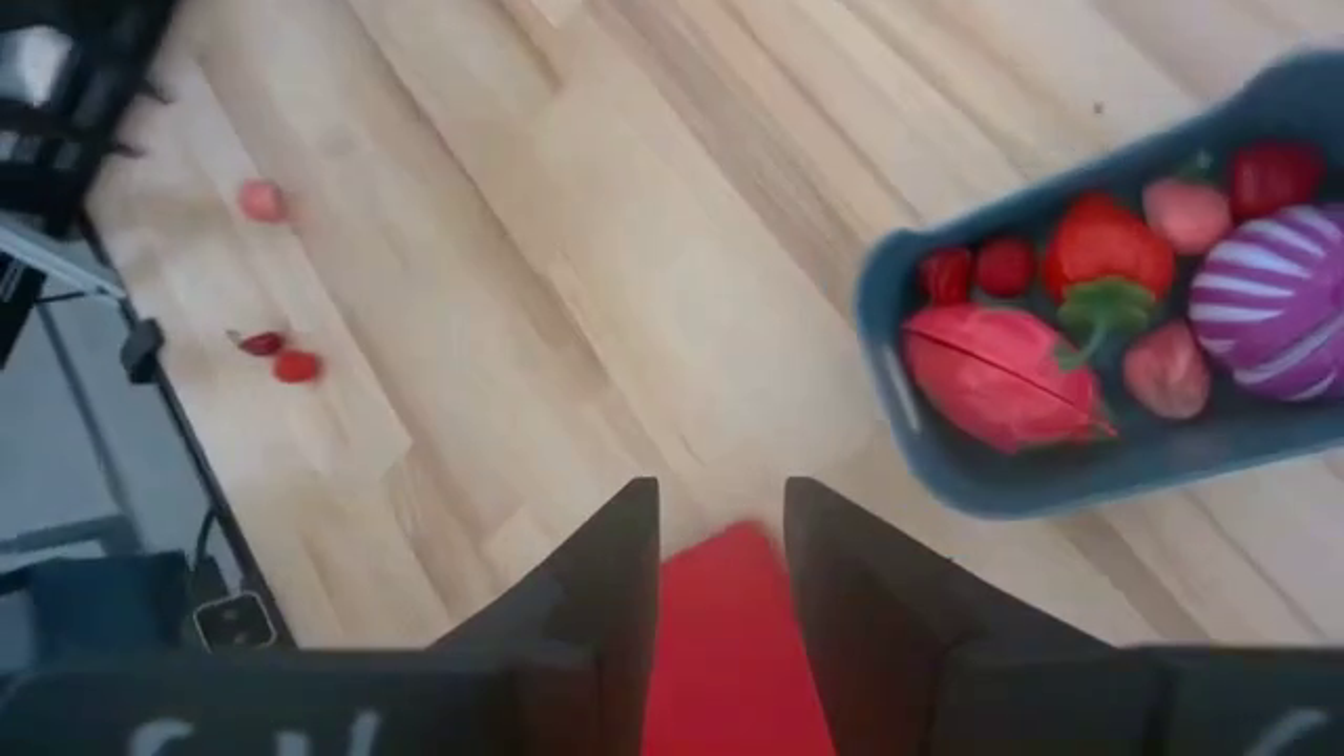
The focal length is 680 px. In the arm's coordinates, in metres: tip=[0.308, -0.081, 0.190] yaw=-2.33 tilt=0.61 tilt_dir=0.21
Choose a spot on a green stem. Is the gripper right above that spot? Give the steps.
Green stem: at (1107, 307)
Going straight down, the gripper lands at: (908, 428)
Gap right in the image ≈ 0.059 m
Gap up in the image ≈ 0.041 m
Image right, in the arm's axes = (cos(yaw), sin(yaw)) = (cos(-2.33), sin(-2.33)) = (-0.688, -0.725)
Image up, in the arm's axes = (-sin(yaw), cos(yaw)) = (0.725, -0.688)
Move = gap right * image right + gap up * image up = 0.059 * (-0.688, -0.725) + 0.041 * (0.725, -0.688) = (-0.011, -0.071) m
Target = tip + move = (0.308, -0.081) + (-0.011, -0.071) = (0.297, -0.152) m
Distance to move = sqrt((-0.011)^2 + (-0.071)^2) = 0.072 m
Lined up (within 0.02 m)? 0.072 >= 0.02, so no
